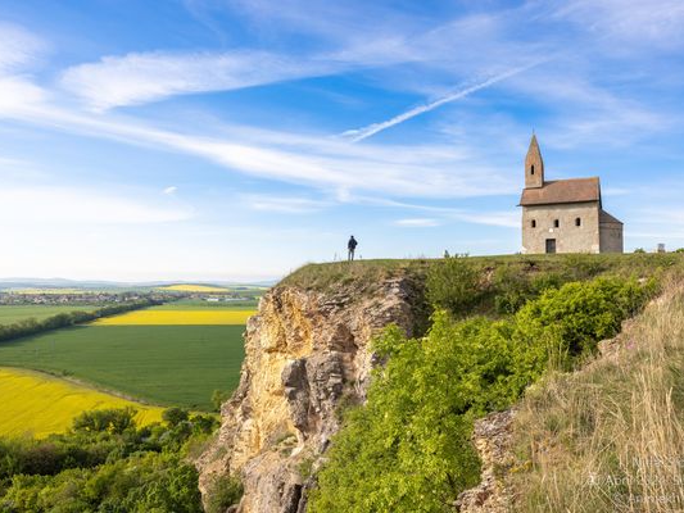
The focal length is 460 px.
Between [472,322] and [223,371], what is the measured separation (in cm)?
5579

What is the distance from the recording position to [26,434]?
144ft

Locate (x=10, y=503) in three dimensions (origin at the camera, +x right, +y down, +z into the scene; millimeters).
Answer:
(-23578, 17606, 32413)

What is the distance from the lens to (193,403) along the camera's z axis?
5298 cm

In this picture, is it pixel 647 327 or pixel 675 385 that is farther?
pixel 647 327

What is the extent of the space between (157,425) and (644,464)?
5029cm

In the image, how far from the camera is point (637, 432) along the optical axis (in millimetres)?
5570

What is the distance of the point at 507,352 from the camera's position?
40.4ft

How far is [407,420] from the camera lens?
10.1m

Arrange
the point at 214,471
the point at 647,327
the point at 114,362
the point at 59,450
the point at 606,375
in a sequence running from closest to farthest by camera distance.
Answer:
the point at 606,375 → the point at 647,327 → the point at 214,471 → the point at 59,450 → the point at 114,362

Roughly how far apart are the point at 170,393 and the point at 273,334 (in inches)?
1459

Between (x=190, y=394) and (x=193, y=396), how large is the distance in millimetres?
1025

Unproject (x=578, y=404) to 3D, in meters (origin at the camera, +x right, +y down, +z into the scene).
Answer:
(3.74, 2.35, 7.30)

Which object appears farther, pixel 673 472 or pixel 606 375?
pixel 606 375

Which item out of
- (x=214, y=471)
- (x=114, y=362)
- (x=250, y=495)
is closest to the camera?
(x=250, y=495)

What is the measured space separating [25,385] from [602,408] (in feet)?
222

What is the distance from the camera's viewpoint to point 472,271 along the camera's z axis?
2252 cm

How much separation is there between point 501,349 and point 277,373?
15539 millimetres

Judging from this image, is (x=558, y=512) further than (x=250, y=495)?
No

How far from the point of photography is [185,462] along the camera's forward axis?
3416cm

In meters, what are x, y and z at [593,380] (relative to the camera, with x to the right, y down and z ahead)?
(4.57, 2.26, 8.39)

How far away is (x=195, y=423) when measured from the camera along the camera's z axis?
1858 inches

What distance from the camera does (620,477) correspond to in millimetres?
5017
